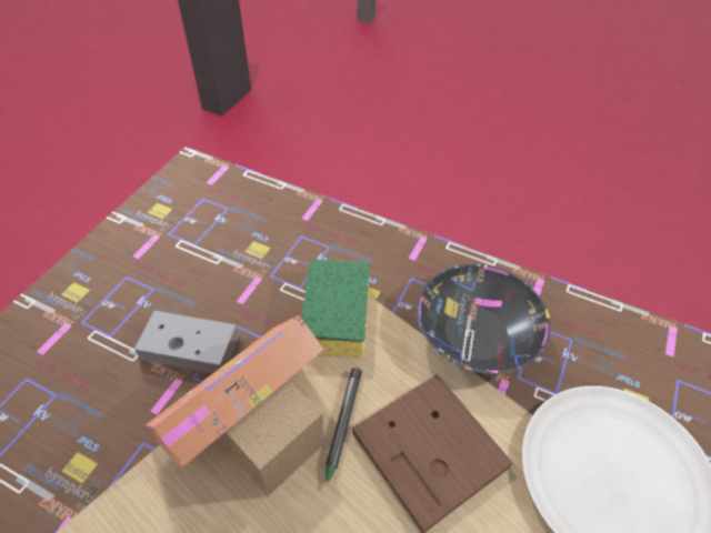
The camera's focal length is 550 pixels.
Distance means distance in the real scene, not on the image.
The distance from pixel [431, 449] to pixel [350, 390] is 0.101 metres.
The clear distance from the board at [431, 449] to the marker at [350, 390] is 0.005 metres.
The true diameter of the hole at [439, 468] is 0.018 metres.
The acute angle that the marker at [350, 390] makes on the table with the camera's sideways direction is 77°.
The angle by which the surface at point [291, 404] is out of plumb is 90°.
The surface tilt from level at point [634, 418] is 19°.
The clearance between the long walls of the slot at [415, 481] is 0.014 metres.
